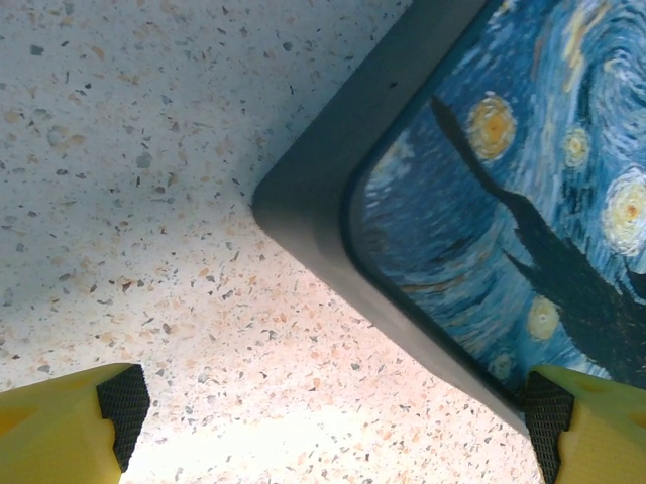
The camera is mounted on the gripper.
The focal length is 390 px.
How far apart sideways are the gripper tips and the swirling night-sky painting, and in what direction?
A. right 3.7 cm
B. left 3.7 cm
A.
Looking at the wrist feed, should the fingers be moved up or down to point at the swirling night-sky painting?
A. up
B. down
A.
